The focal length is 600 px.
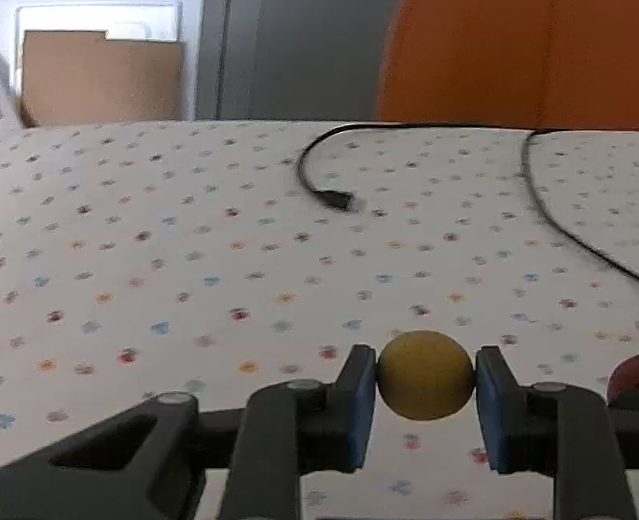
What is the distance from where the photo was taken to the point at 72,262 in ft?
0.926

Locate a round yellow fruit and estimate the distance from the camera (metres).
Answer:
(426, 375), 0.142 metres

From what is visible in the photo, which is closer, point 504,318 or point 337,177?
point 504,318

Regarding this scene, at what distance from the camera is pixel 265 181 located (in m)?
0.363

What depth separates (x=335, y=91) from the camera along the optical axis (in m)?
1.637

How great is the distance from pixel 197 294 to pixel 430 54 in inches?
15.71

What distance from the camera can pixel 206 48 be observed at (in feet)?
4.879

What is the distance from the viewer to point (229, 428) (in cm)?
9.7

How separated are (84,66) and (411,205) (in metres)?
1.288

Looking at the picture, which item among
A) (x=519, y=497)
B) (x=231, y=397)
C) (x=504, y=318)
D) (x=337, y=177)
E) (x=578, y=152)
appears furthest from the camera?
(x=578, y=152)

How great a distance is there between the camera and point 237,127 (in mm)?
419

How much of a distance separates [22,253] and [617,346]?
31.0cm

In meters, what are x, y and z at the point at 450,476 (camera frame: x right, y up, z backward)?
(0.046, -0.082, -0.209)

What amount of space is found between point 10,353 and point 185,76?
4.646 ft

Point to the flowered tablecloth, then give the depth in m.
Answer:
(118, 262), 0.287 m

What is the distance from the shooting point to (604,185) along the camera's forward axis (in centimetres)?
41.6

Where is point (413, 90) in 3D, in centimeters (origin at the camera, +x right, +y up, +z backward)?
(9.0, 16.6, -56.1)

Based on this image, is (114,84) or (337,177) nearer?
(337,177)

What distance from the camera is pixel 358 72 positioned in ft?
5.300

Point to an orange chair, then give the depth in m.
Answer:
(547, 47), 0.653 m
